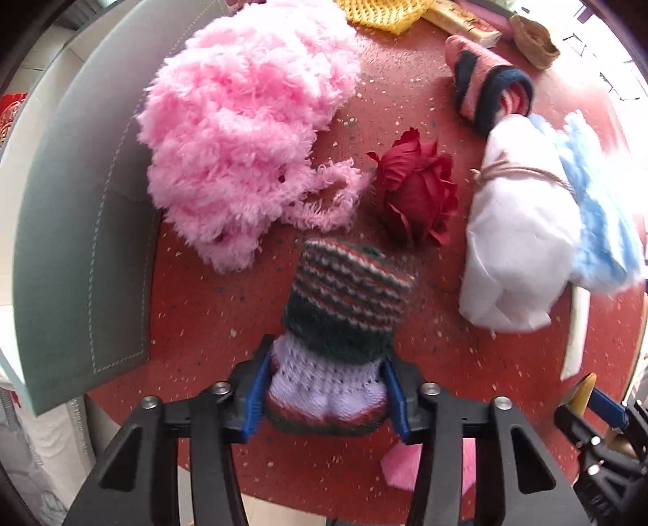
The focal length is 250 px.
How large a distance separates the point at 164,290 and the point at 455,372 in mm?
184

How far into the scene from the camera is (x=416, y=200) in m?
0.092

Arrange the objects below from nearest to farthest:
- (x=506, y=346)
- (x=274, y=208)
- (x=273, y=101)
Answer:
1. (x=273, y=101)
2. (x=274, y=208)
3. (x=506, y=346)

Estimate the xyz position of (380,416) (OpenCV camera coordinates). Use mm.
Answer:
(20, 51, 80)

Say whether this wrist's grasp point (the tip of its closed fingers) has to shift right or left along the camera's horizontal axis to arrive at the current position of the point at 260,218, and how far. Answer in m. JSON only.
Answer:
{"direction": "left", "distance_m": 0.026}

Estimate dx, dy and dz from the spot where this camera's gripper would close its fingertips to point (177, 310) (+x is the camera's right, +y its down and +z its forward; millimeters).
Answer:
(-89, -14, 0)

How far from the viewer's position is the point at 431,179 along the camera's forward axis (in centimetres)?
8.9

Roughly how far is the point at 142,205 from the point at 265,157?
89mm

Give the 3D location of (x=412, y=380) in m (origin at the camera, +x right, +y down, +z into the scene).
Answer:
(0.031, 0.038, 0.082)

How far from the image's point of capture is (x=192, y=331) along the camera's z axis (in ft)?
0.427

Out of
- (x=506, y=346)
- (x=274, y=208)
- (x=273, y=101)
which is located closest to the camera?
(x=273, y=101)

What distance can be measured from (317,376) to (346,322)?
2.2cm

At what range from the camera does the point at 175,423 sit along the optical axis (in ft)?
0.197

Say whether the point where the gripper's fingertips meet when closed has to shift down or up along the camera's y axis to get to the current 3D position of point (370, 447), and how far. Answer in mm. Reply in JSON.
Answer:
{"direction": "down", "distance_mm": 72}

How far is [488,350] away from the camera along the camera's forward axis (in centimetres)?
12.7

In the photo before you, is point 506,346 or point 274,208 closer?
point 274,208

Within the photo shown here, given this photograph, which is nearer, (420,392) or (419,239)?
(420,392)

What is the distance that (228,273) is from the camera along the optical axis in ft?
0.427

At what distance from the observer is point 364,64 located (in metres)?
0.130

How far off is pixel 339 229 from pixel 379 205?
29 millimetres

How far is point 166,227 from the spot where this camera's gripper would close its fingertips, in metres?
0.120

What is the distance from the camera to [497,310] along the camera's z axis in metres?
0.094

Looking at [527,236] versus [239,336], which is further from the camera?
[239,336]

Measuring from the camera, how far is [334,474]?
128mm

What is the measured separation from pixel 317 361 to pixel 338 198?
74 mm

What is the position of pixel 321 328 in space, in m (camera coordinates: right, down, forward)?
(-0.002, 0.017, 0.080)

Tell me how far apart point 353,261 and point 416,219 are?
38 mm
